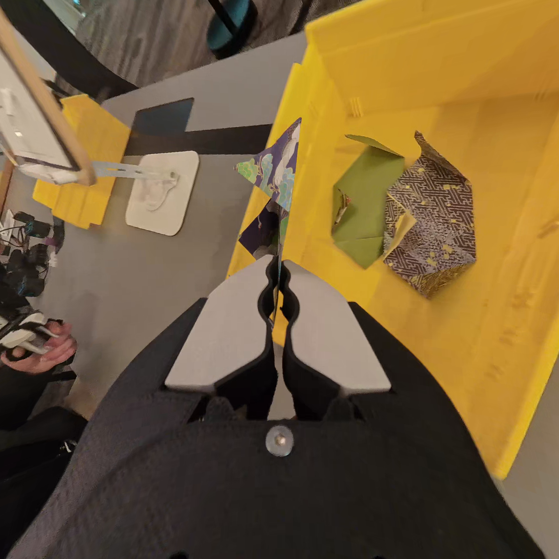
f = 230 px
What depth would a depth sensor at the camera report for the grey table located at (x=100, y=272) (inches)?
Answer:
Approx. 23.7in
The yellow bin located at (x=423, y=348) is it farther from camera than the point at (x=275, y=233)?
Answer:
Yes
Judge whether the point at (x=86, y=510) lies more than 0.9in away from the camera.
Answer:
Yes
